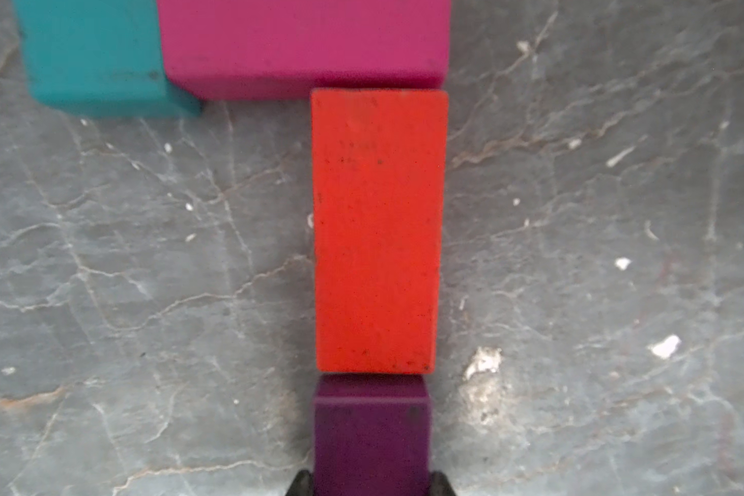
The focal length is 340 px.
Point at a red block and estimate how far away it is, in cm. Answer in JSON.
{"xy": [376, 228], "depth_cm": 7.7}
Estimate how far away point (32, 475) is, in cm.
11.0
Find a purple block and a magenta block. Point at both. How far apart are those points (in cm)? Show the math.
Purple block: at (370, 450), depth ≈ 8.1 cm
Magenta block: at (301, 37), depth ≈ 7.0 cm
Offset across the image ≈ 8.5 cm
Depth offset = 8.1 - 7.0 = 1.1 cm
Distance = √(offset across the image² + depth offset²) = √(8.5² + 1.1²) = 8.6 cm
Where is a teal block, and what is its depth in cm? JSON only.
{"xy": [90, 49], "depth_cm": 7.3}
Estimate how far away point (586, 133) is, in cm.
8.7
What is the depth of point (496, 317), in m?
0.097
